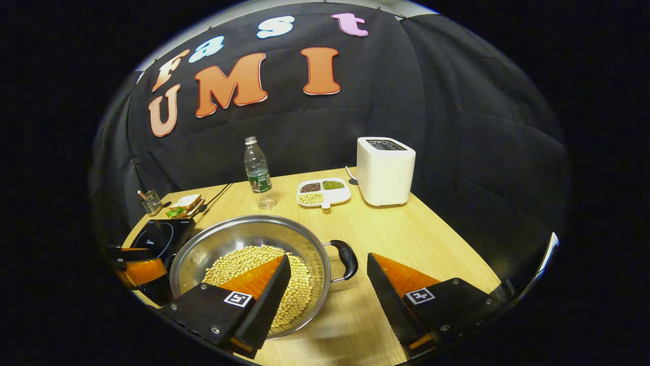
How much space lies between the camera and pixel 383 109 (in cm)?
68.0

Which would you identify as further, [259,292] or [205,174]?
[205,174]

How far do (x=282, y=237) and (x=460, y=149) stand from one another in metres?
0.85

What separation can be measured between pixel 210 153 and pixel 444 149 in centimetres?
116.4

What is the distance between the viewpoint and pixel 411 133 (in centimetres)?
77.1

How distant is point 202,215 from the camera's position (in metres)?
0.41

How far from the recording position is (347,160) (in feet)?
2.60

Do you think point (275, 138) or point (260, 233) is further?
point (275, 138)

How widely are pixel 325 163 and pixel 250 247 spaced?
583mm

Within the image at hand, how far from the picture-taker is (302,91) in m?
0.58

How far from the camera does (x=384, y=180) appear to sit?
35.5 cm

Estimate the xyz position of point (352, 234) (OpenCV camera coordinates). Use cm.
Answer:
(5.9, 12.1, 35.0)

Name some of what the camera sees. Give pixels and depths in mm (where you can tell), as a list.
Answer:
- wood table (406, 223): 355 mm
- handle (347, 259)

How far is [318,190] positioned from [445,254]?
40.6cm

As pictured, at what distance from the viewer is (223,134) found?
58.6cm

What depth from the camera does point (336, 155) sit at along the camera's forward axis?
0.77 meters

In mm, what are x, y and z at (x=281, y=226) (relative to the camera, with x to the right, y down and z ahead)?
(-83, 83, 281)

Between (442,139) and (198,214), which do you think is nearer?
(198,214)
